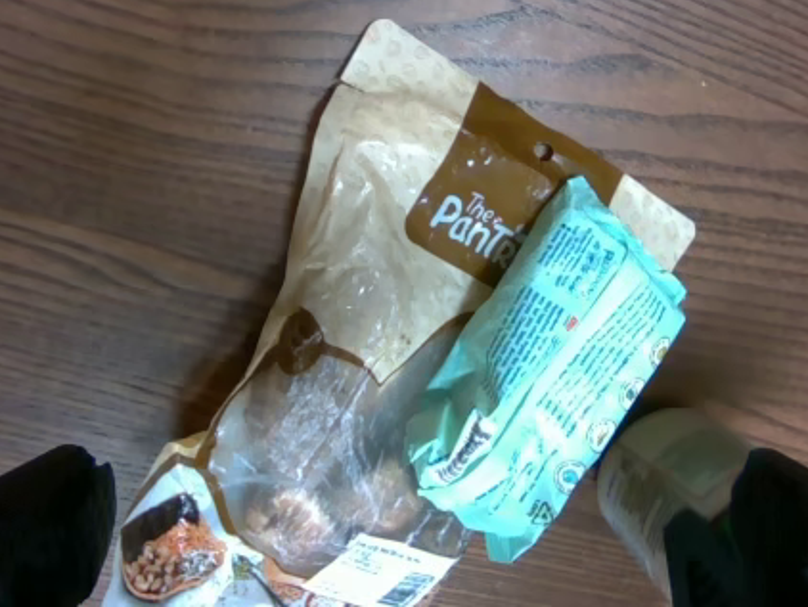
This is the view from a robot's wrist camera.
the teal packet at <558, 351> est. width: 67 millimeters
